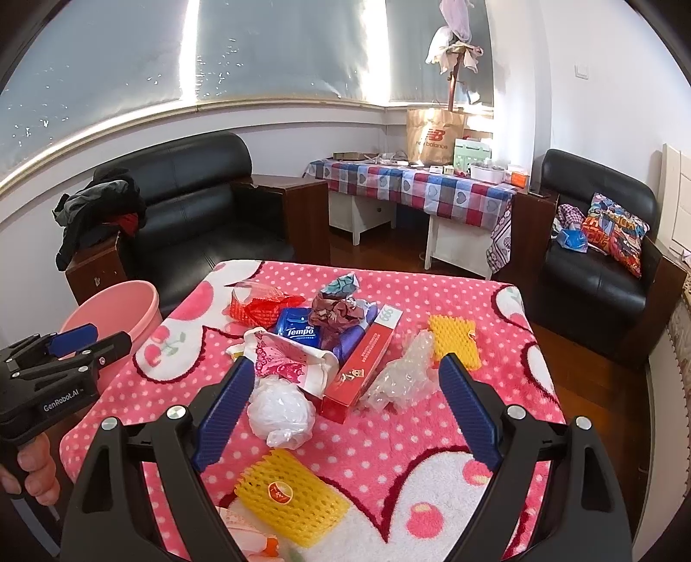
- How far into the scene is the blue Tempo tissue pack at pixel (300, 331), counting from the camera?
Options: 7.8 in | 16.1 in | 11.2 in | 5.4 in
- 11.2 in
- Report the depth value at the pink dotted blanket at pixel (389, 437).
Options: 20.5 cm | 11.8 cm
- 20.5 cm
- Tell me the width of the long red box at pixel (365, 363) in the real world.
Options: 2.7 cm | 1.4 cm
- 2.7 cm
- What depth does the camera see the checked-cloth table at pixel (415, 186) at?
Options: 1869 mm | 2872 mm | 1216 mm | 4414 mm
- 1216 mm
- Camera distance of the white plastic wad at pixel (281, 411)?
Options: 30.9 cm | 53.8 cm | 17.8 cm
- 17.8 cm
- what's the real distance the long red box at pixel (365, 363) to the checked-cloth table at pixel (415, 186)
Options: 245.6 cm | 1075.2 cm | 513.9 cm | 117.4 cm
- 117.4 cm
